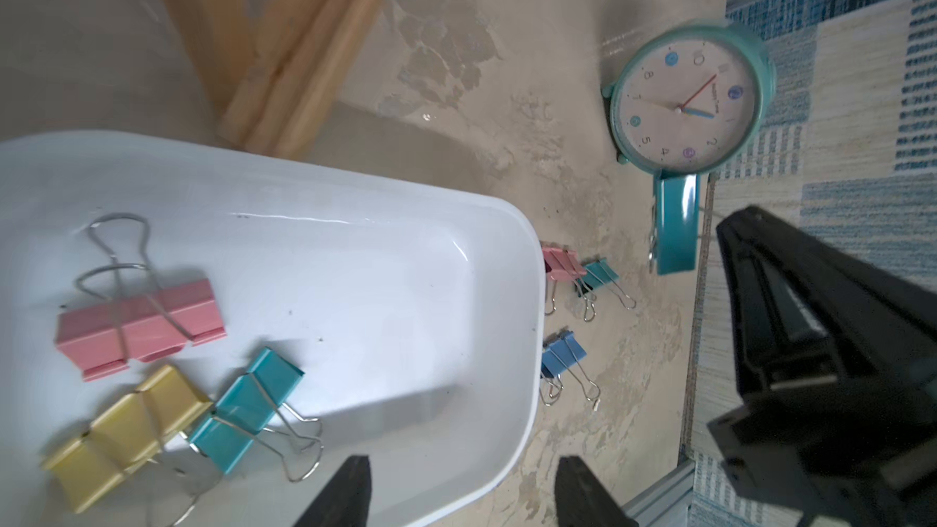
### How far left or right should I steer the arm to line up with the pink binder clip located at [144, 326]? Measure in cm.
13.3 cm left

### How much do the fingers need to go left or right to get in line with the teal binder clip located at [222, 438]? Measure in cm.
11.5 cm left

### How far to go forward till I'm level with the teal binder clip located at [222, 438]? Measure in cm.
5.3 cm

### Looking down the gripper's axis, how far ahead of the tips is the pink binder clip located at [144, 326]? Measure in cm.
5.8 cm

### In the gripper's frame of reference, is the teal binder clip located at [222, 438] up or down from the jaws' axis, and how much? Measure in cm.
5.2 cm down

